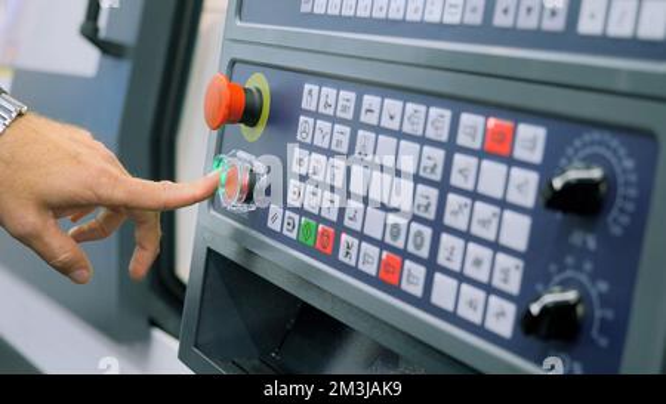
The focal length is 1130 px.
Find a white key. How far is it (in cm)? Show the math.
Pixel: (471, 304)
Edge pixels: (468, 284), (475, 323)
Size in pixels = sqrt((475 - 468)^2 + (323 - 284)^2) = 40 px
Real size: about 1.8 cm
Distance from the camera = focal length * real size / size in pixels = 1130 * 1.8 / 40 = 50.9 cm
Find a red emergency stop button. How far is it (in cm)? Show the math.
Pixel: (231, 104)
Edge pixels: (206, 98), (261, 110)
Size in pixels = sqrt((261 - 206)^2 + (110 - 98)^2) = 56 px
Real size: about 3.2 cm
Distance from the camera = focal length * real size / size in pixels = 1130 * 3.2 / 56 = 64.6 cm
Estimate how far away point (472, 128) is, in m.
0.528
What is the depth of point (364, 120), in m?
0.584
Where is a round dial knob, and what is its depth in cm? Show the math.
Pixel: (555, 315)
Edge pixels: (523, 329), (582, 304)
Size in pixels = sqrt((582 - 523)^2 + (329 - 304)^2) = 64 px
Real size: about 2.7 cm
Distance from the camera = focal length * real size / size in pixels = 1130 * 2.7 / 64 = 47.7 cm
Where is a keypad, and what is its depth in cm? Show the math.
Pixel: (418, 194)
Edge pixels: (302, 105), (521, 274)
Size in pixels = sqrt((521 - 302)^2 + (274 - 105)^2) = 277 px
Real size: about 13.5 cm
Distance from the camera = focal length * real size / size in pixels = 1130 * 13.5 / 277 = 55.1 cm
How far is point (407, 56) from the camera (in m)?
0.561
